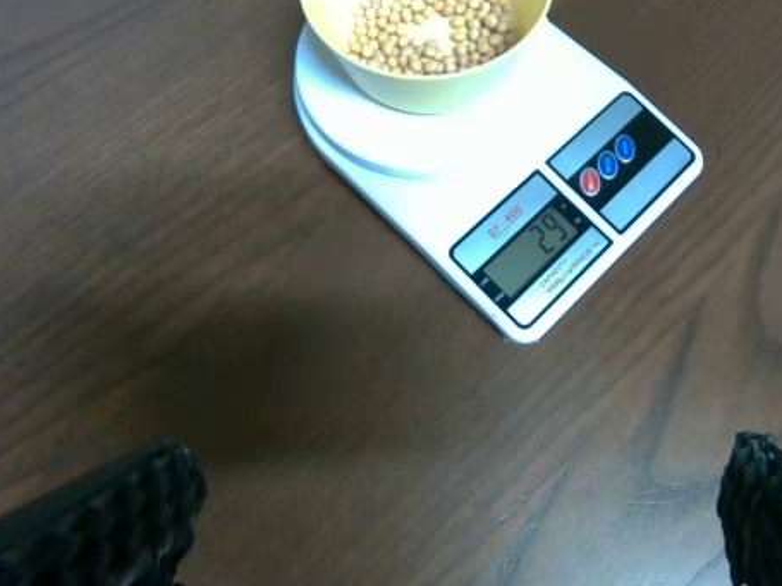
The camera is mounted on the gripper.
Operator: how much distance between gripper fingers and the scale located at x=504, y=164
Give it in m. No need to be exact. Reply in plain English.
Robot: Approximately 0.22 metres.
